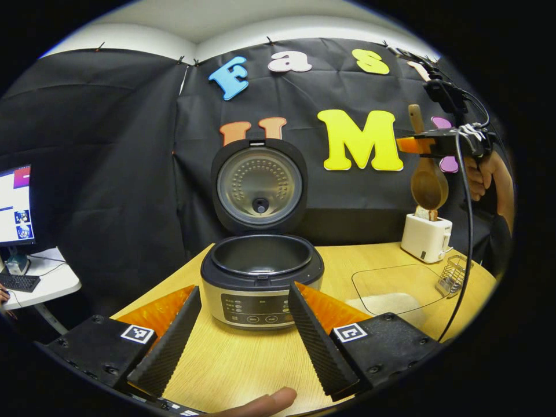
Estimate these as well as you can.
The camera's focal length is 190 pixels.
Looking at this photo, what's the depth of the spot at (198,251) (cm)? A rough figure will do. 86
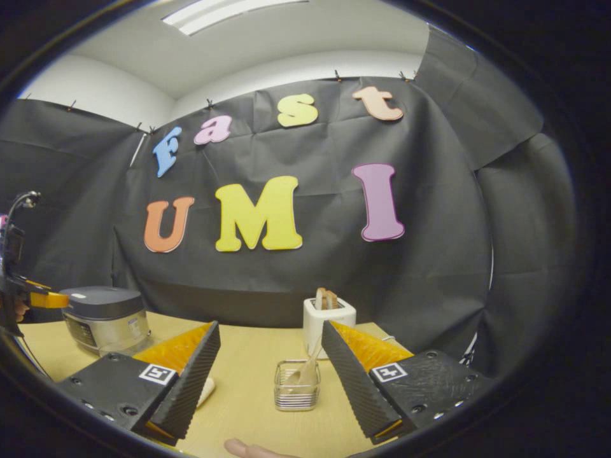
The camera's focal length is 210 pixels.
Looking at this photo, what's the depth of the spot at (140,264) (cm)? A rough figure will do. 78
